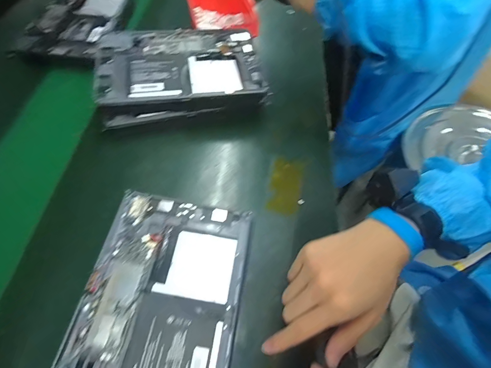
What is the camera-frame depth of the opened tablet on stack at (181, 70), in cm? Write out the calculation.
Edge pixels: (94, 74), (262, 68)
True size parallel to the image plane ~ 27.3 cm
Size in pixels = sqrt((262 - 94)**2 + (74 - 68)**2) = 168 px
Focal length ~ 280 px
Distance = focal length * true size / size in pixels = 280 * 27.3 / 168 = 45.5 cm
